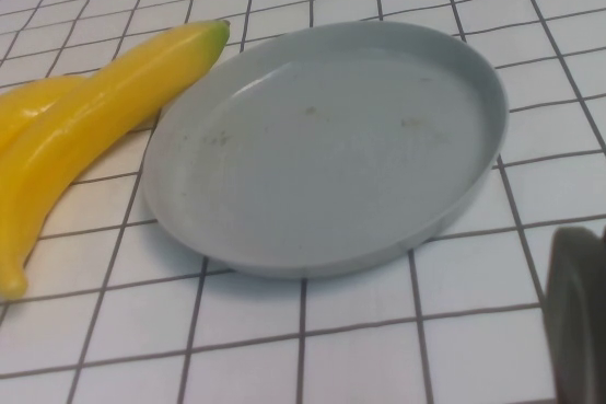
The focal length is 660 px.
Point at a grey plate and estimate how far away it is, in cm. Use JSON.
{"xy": [334, 143], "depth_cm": 34.2}
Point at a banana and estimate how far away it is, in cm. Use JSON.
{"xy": [67, 138], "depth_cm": 34.1}
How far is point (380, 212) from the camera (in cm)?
29.9
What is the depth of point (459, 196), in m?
0.295
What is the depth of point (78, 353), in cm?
27.7
